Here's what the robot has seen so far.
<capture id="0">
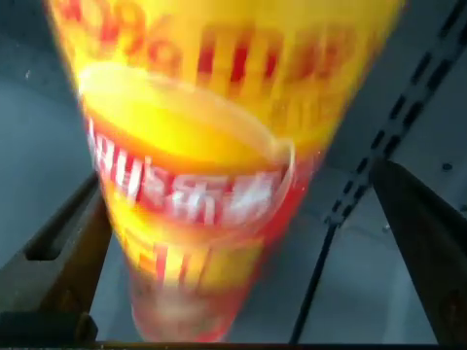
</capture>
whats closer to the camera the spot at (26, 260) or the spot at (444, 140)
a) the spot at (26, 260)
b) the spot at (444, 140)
a
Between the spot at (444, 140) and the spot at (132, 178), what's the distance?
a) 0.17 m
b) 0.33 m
a
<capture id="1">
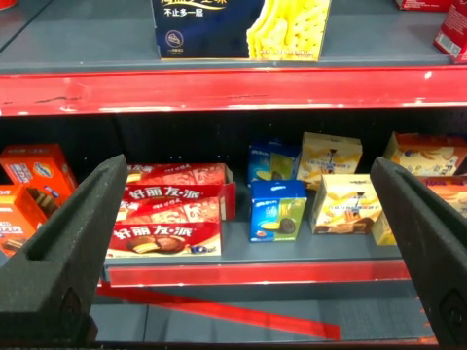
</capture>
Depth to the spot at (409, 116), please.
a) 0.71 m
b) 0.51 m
a
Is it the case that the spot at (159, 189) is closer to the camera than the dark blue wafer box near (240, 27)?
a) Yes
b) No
b
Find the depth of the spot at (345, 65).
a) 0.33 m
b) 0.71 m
a
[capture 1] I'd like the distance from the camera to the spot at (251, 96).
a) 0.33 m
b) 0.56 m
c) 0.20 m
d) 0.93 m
a
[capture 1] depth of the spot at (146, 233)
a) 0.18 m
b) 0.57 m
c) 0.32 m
b
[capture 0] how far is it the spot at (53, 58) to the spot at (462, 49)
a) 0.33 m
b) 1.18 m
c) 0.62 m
a
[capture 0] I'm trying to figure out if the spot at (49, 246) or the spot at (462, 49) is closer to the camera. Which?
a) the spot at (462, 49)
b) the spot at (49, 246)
b
